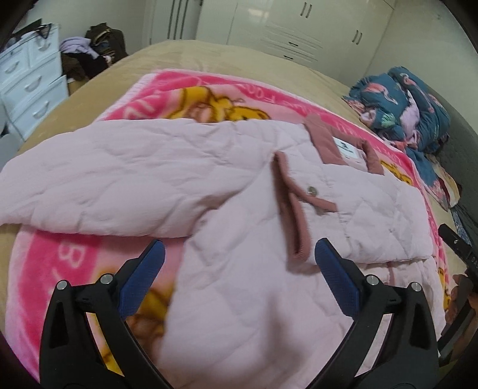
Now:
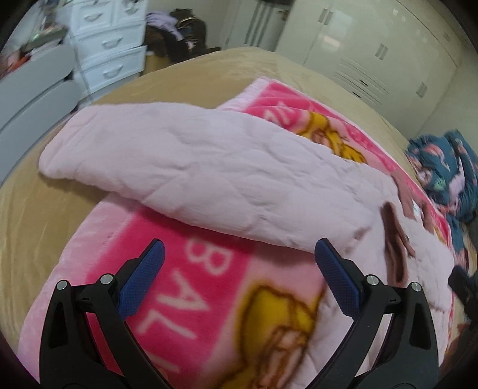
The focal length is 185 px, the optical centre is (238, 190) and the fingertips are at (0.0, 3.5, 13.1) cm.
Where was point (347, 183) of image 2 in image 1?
[205, 149]
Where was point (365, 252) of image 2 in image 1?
[225, 224]
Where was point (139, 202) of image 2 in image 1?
[29, 225]
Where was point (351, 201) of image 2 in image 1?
[210, 167]
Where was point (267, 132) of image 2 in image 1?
[112, 131]
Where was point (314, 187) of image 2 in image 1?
[150, 168]
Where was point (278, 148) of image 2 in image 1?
[116, 143]
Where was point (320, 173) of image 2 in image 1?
[163, 150]
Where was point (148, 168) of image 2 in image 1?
[27, 200]
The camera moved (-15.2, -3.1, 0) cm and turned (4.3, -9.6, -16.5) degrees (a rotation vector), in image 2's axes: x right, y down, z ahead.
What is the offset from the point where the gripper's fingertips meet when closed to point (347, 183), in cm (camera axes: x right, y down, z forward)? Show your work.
Match in image 1: (205, 149)
Lens distortion: too large to triangulate
Estimated depth: about 24.2 cm
Right of the camera: about 16.3 cm
Down from the camera: about -1.0 cm
From the fingertips = (right, down, depth) - fingertips = (16.3, -1.0, 24.2) - (0.0, 3.5, 13.1) = (16.3, -4.5, 11.1) cm
If I closed now, would that point be between the fingertips? no
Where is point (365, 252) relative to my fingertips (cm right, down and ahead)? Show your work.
Match in image 1: (225, 224)
Lens distortion: too large to triangulate
Estimated depth: about 18.0 cm
Right of the camera: about 15.8 cm
Down from the camera: about 7.7 cm
From the fingertips = (right, down, depth) - fingertips = (15.8, 7.7, 18.0) - (0.0, 3.5, 13.1) = (15.8, 4.2, 4.9) cm
If I closed now, would that point be between the fingertips? no
